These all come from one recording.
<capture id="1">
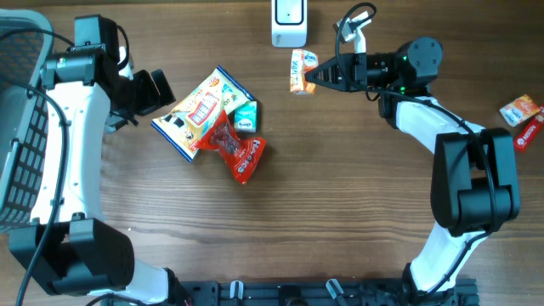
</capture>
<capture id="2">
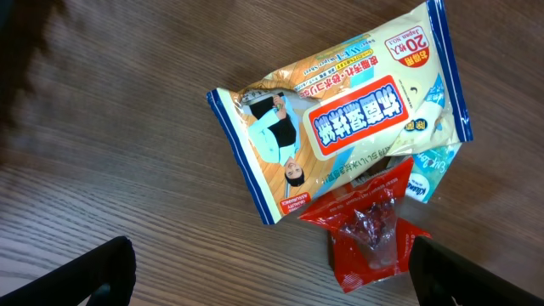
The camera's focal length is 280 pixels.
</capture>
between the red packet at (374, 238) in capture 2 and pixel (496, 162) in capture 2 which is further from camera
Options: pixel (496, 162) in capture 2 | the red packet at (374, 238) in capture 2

pixel (496, 162) in capture 2

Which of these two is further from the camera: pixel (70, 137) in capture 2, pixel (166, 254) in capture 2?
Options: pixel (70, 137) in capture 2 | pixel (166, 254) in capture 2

pixel (166, 254) in capture 2

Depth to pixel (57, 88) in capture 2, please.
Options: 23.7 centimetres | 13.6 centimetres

23.7 centimetres

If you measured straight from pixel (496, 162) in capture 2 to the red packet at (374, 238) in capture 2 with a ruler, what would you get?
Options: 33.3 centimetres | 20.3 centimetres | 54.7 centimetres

20.3 centimetres

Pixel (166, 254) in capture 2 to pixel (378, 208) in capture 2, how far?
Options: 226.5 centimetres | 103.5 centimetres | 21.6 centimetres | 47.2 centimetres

21.6 centimetres

